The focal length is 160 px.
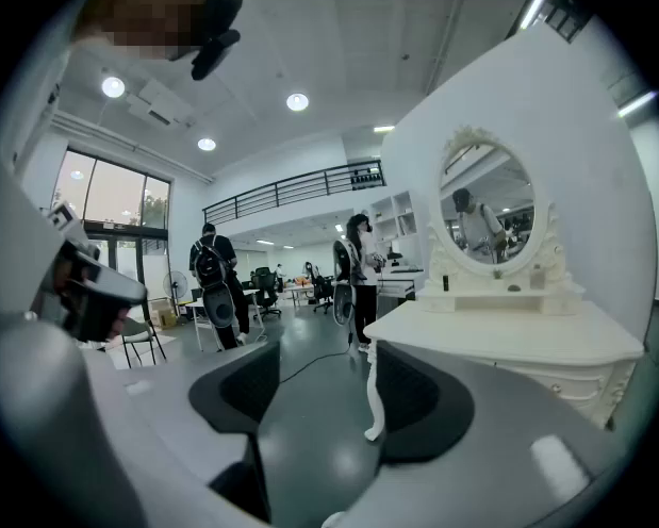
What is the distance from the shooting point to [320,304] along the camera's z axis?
12.265ft

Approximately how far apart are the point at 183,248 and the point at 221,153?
3244 millimetres

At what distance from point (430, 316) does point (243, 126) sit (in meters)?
5.796

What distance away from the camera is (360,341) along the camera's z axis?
168.0 centimetres

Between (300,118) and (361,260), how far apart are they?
4670 mm

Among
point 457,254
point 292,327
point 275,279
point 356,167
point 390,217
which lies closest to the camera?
point 457,254

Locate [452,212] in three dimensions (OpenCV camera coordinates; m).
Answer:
(0.632, -0.261, 0.686)

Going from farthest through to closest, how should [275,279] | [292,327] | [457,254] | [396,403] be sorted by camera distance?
1. [275,279]
2. [292,327]
3. [457,254]
4. [396,403]

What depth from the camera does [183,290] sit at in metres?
2.766

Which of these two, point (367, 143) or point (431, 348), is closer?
point (431, 348)

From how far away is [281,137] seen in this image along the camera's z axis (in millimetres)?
3972

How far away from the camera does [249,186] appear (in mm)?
4374

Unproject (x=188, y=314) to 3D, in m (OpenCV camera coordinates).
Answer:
(-3.315, 1.215, 2.987)

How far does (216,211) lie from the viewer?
14.931ft

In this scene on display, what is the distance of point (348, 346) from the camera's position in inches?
72.92

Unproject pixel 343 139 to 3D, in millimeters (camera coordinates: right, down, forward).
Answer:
(439, -3795, 4184)

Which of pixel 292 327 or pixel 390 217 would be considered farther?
pixel 292 327

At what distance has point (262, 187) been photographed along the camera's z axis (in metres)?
4.277

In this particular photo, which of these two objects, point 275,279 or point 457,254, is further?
point 275,279

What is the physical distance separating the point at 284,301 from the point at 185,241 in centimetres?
360.8

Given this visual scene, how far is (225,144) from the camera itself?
3.716 m

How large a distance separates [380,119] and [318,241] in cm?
444.0

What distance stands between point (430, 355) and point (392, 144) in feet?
11.904
